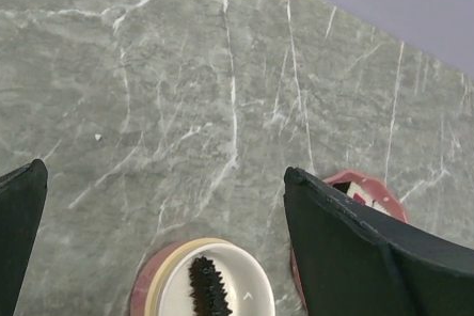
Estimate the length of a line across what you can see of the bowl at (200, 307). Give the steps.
Real size ≈ 12.0 cm
Endpoints: (130, 307), (274, 307)
Apparent size = 274 − 130 = 144 px
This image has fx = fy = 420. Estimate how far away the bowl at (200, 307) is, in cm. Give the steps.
Depth = focal length × real size / apparent size = 420 × 12.0 / 144 = 35.0 cm
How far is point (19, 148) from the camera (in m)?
0.34
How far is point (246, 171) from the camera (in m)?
0.44
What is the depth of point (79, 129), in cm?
36.7
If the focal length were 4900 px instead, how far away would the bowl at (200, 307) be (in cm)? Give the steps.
Depth = focal length × real size / apparent size = 4900 × 12.0 / 144 = 408.3 cm
